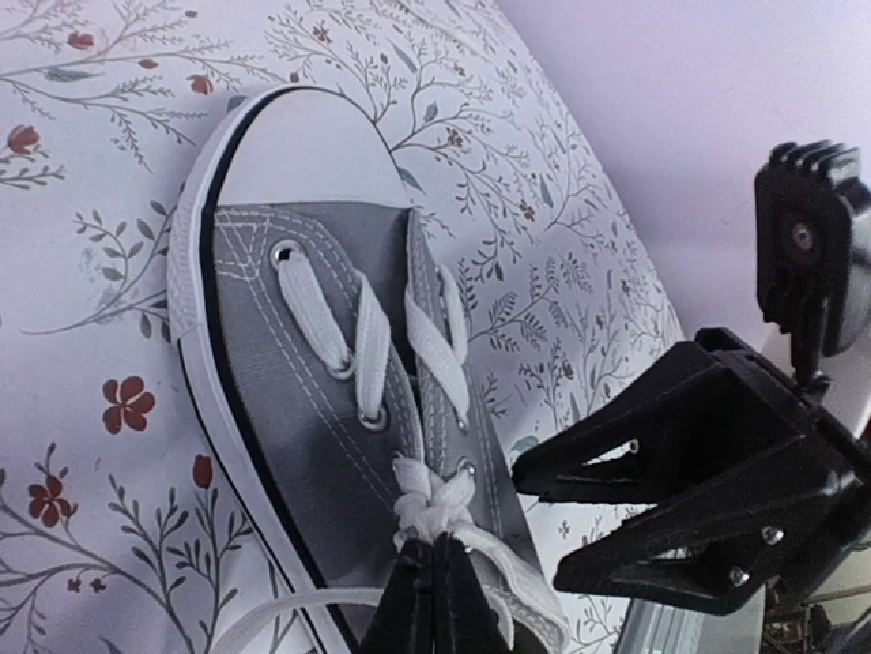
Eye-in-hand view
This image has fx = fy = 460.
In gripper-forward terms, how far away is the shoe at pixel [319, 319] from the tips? 4.5 cm
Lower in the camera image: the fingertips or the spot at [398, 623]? the spot at [398, 623]
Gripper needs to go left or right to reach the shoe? left
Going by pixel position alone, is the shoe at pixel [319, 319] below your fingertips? no
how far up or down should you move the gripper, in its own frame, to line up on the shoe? up 3.6 cm
